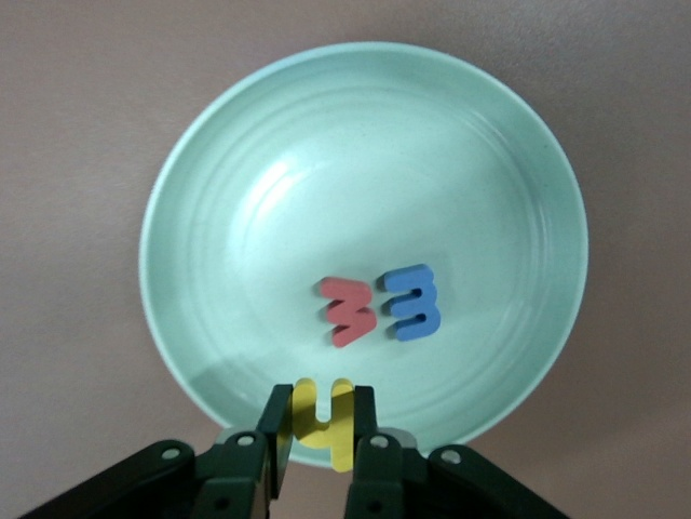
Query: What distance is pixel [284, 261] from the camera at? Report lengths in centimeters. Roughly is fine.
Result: 20 cm
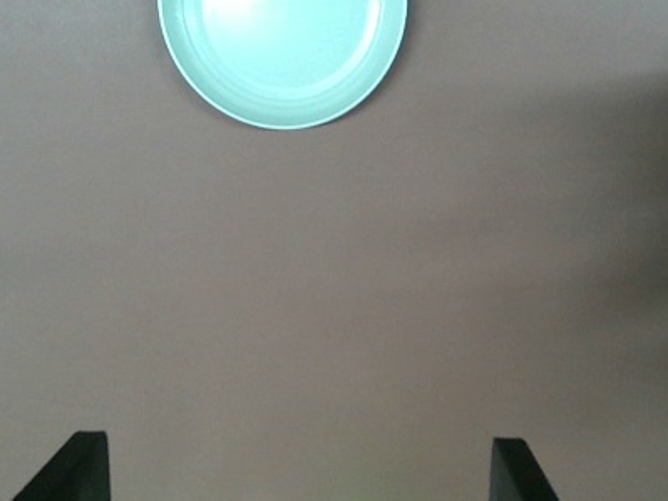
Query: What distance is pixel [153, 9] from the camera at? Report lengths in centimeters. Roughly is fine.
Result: 54 cm
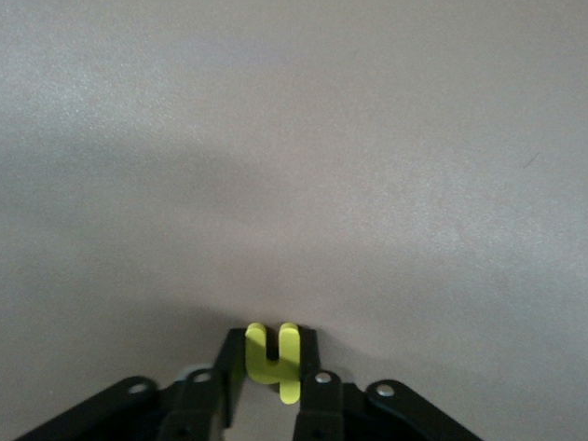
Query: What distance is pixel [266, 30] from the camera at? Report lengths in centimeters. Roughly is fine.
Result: 15 cm
